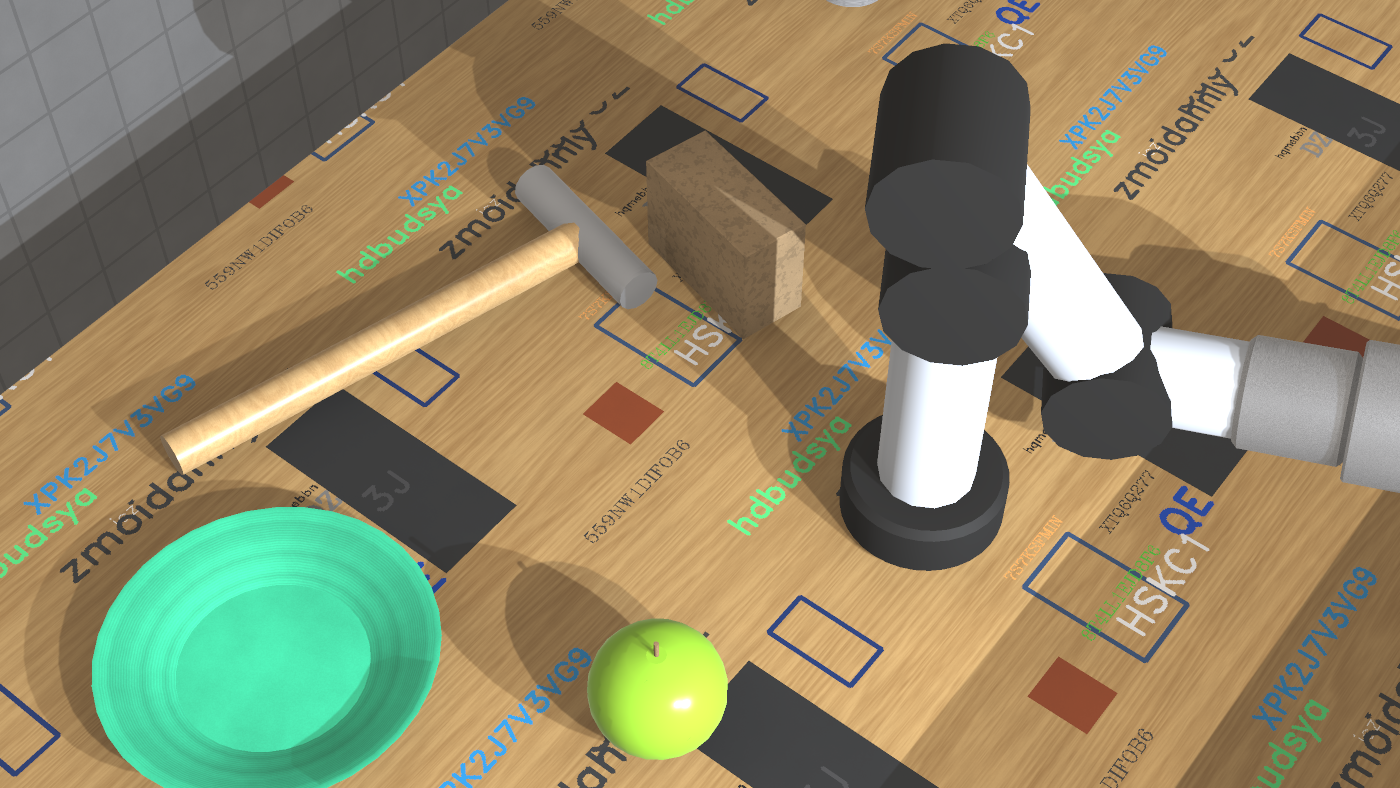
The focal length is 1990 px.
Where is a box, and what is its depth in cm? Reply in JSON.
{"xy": [725, 233], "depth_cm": 110.7}
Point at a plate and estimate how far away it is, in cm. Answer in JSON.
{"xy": [267, 652], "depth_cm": 101.5}
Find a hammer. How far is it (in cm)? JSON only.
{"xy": [427, 320], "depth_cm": 113.1}
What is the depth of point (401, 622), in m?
1.016
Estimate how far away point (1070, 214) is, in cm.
121.5
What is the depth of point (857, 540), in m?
1.057
